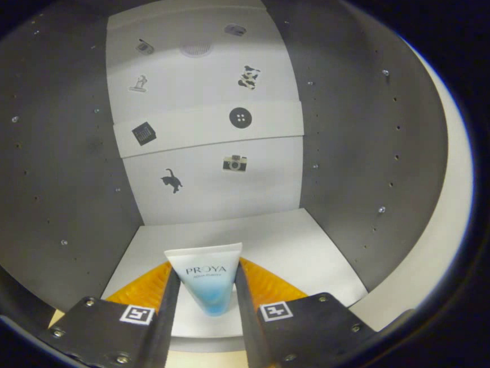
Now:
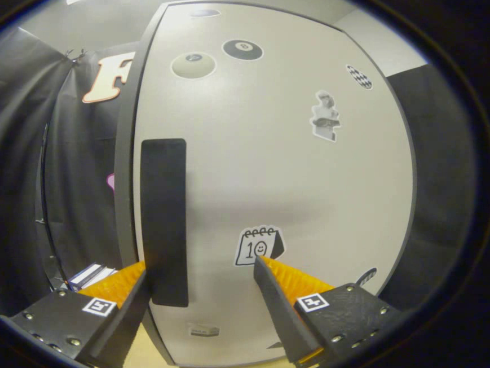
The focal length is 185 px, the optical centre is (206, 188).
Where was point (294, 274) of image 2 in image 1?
moved
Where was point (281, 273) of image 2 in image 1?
moved
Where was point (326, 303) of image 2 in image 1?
on the gripper
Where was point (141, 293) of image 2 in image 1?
on the gripper
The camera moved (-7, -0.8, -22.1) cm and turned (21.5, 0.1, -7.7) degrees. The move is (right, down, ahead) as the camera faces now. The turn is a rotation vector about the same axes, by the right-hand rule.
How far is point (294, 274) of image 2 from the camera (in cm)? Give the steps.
Match in image 1: it moved, so can't triangulate
Depth ≈ 10.5 cm
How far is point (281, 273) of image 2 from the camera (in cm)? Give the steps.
Match in image 1: it moved, so can't triangulate
Depth ≈ 11.1 cm
